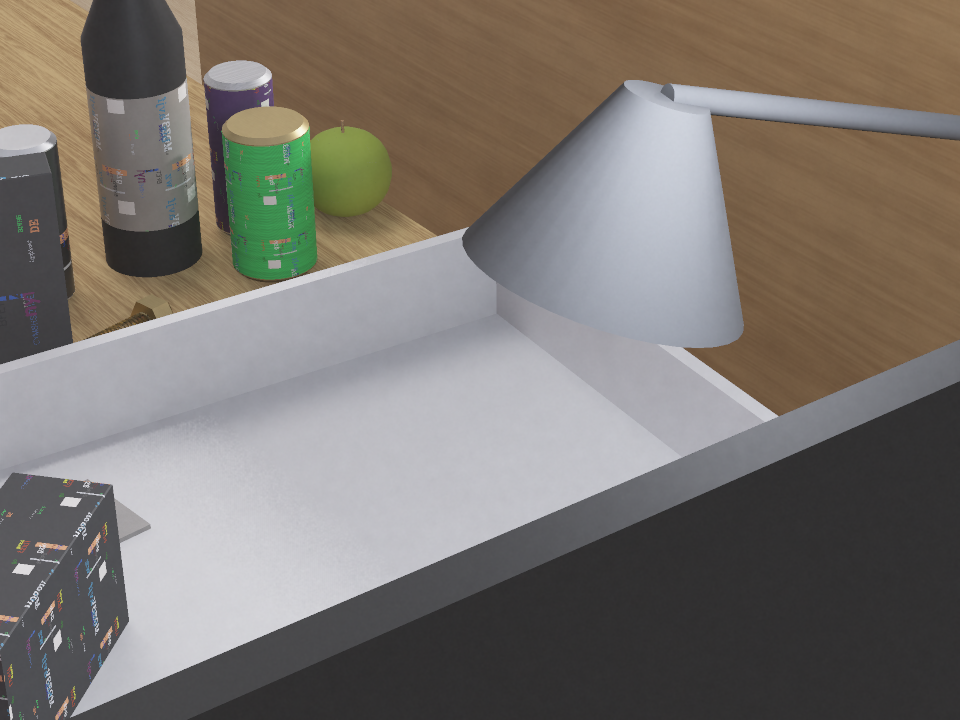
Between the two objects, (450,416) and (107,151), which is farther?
(107,151)

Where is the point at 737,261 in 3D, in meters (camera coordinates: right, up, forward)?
(0.235, 0.090, 2.052)

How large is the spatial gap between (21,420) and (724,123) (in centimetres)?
77.2

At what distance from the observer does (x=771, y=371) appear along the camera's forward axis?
6.761 feet

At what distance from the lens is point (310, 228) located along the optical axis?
172.5 cm

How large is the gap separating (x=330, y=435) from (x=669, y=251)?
60.3cm

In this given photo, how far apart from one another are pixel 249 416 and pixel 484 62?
2.741 ft

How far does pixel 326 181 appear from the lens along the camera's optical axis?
178.4 cm

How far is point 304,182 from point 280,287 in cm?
15.9

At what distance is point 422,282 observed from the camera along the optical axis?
162.6 cm

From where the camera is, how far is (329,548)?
55.81 inches

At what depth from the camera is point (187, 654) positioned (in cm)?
132.7

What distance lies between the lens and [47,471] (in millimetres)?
1501

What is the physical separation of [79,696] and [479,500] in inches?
12.01

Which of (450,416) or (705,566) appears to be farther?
(450,416)

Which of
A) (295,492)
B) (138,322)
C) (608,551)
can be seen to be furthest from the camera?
(138,322)

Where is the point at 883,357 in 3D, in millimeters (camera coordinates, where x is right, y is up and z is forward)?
(346, 2, 1923)

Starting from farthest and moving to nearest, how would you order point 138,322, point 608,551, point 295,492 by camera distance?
1. point 138,322
2. point 295,492
3. point 608,551

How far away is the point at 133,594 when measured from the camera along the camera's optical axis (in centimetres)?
137.9

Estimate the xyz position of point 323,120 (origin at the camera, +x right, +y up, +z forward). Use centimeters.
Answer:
(-18.3, 28.0, 262.6)

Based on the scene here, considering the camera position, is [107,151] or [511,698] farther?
[107,151]

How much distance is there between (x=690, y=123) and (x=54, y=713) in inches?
20.69

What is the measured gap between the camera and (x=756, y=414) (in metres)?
1.41
